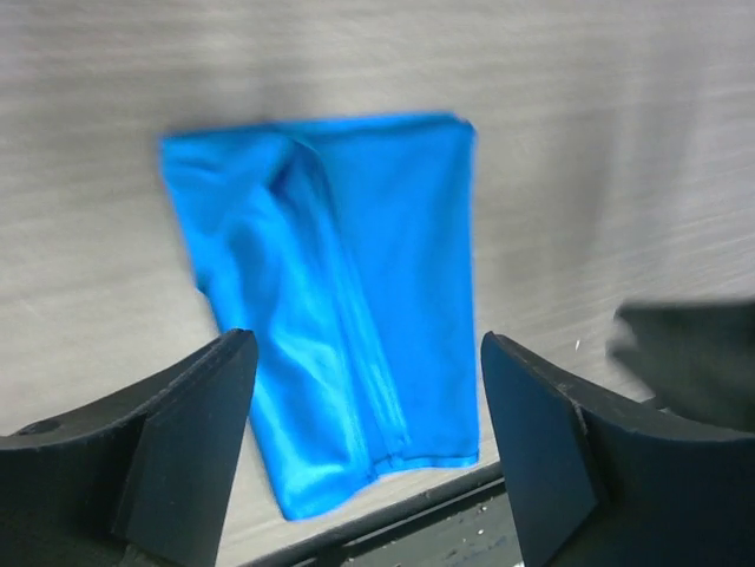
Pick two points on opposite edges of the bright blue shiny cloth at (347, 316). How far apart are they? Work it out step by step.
True span: about 16.0 cm
Edge pixels: (220, 326), (471, 308)
Span in the image = sqrt((471 - 220)^2 + (326 - 308)^2) = 252 px
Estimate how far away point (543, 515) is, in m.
0.097
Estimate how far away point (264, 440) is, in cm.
28.5
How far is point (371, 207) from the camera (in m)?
0.264
